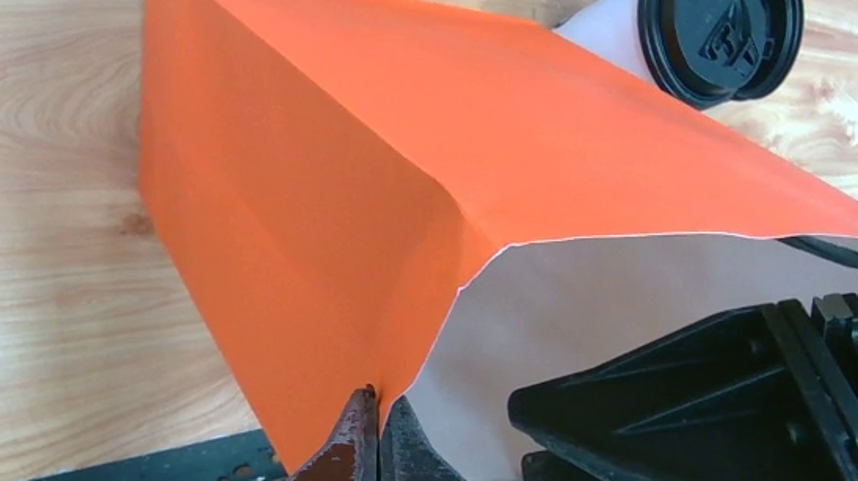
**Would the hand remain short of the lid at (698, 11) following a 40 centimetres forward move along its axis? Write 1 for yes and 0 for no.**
0

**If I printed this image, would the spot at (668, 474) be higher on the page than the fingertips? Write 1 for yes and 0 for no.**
0

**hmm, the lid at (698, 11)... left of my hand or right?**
right

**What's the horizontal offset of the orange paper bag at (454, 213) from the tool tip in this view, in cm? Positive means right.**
+1.4

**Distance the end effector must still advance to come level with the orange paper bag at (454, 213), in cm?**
1.5

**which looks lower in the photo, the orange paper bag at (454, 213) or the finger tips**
the finger tips

